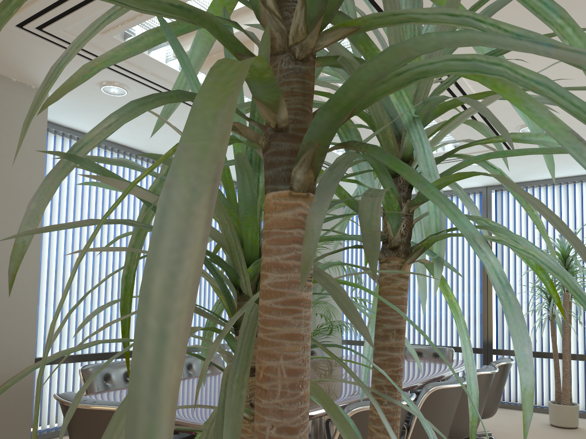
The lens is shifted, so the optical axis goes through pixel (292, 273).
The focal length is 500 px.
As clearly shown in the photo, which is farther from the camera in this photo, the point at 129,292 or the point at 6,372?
the point at 6,372

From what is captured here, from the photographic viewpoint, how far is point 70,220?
5.14 metres

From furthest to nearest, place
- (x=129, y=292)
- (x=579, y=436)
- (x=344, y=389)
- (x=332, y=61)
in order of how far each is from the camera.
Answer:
(x=579, y=436), (x=344, y=389), (x=129, y=292), (x=332, y=61)

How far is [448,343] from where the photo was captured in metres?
7.33

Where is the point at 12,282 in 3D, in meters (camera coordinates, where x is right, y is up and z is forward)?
(-0.31, -0.01, 0.56)

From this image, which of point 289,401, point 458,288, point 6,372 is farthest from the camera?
point 458,288

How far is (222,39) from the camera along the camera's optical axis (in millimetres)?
445

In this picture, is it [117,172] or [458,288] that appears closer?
[117,172]

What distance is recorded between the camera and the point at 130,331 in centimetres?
576

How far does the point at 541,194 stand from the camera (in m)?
6.80

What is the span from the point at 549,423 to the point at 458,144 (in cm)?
341

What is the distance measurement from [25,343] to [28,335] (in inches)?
2.6

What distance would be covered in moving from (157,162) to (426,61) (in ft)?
0.75

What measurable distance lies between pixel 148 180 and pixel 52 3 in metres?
3.09

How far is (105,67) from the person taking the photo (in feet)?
2.12

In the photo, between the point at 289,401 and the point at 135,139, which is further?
the point at 135,139

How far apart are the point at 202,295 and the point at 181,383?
318 cm

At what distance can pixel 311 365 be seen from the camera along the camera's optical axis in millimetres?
4792

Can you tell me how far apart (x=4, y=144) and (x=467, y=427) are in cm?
414

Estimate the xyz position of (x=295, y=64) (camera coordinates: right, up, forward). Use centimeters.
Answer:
(0, 18, 44)

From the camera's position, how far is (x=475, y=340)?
716cm

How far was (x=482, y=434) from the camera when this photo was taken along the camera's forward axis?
193 inches

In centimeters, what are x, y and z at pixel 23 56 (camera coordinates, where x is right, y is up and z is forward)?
(-192, 154, 358)
